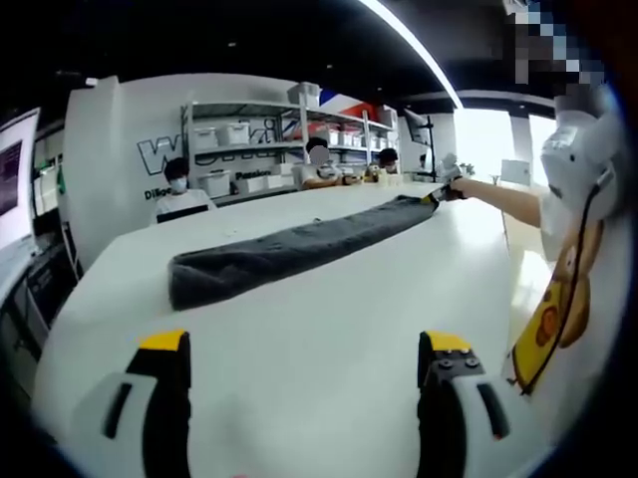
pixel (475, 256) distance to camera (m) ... 0.30
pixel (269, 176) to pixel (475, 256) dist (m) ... 2.48
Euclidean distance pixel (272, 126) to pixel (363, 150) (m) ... 1.94
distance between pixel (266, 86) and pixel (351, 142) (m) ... 1.88
